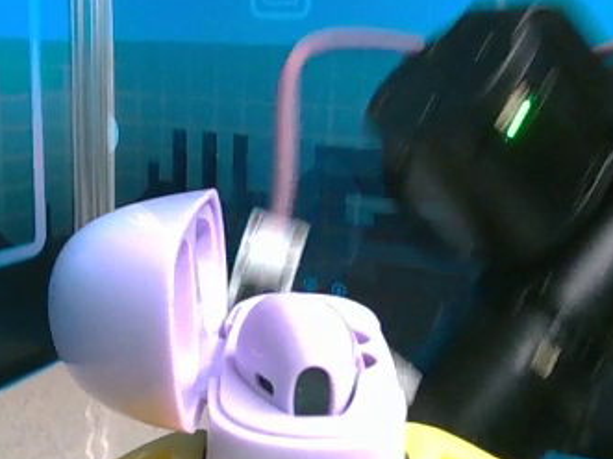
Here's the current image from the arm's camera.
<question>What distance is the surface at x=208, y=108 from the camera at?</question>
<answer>87.4 centimeters</answer>
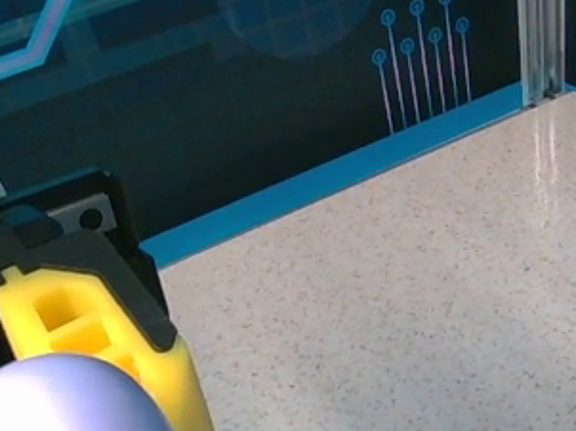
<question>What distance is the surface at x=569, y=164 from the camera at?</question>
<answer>73.2 centimeters</answer>
